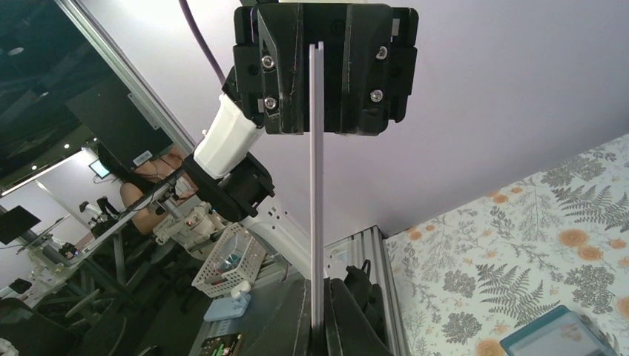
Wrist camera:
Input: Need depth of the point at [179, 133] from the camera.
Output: approximately 788 mm
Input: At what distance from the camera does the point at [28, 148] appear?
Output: approximately 3534 mm
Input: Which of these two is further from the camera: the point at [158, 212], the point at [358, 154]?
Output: the point at [158, 212]
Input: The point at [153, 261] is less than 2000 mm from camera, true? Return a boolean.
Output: false
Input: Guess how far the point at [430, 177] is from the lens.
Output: approximately 799 mm
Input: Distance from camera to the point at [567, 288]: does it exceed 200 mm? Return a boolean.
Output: true
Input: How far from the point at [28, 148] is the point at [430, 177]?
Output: approximately 4464 mm
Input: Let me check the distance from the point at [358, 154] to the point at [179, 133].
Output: approximately 448 mm
